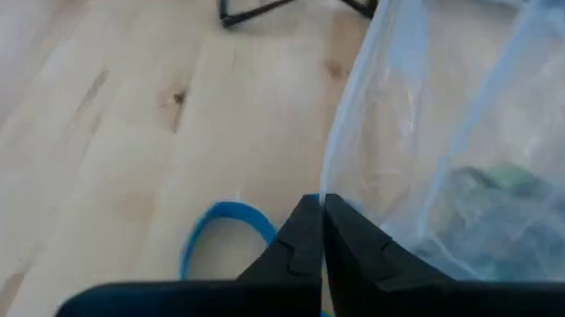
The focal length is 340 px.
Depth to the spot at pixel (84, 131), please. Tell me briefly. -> Looks like 18.5 cm.
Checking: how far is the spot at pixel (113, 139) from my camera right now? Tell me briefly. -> I'd estimate 18.6 cm.
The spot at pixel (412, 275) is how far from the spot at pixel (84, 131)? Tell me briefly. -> Around 18.3 cm, point to point.
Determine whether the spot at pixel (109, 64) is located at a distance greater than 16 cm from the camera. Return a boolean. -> true
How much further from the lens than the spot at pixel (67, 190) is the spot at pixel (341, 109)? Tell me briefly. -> By about 6.1 cm.
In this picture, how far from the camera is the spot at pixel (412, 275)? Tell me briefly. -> That's 6.0 cm.
